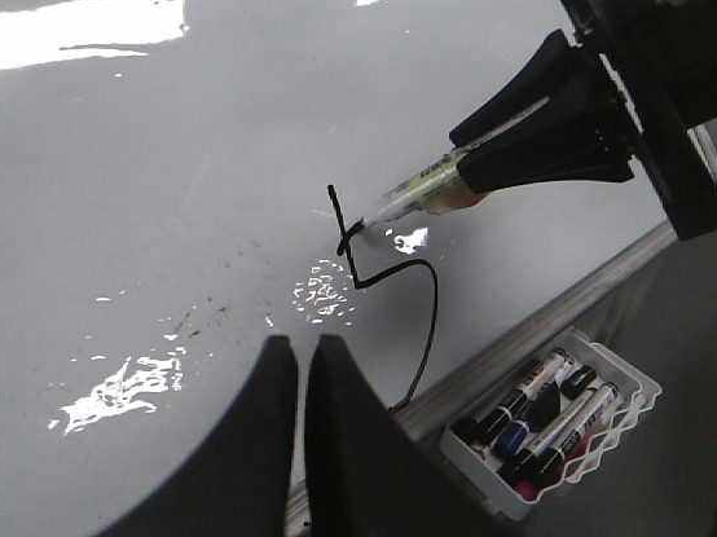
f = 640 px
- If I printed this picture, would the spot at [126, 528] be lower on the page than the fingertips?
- Yes.
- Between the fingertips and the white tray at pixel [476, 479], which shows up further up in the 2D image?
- In the 2D image, the fingertips appear further up.
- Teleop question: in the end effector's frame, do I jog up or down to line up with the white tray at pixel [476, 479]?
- Go down.
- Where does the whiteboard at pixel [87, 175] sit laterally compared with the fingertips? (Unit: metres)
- Just about 0.091 m to the left.
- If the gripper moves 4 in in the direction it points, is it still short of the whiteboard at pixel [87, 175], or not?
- yes
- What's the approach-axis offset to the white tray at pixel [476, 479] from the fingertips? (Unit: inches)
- Around 11.6 in to go.
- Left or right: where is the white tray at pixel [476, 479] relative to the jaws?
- Easy: right.
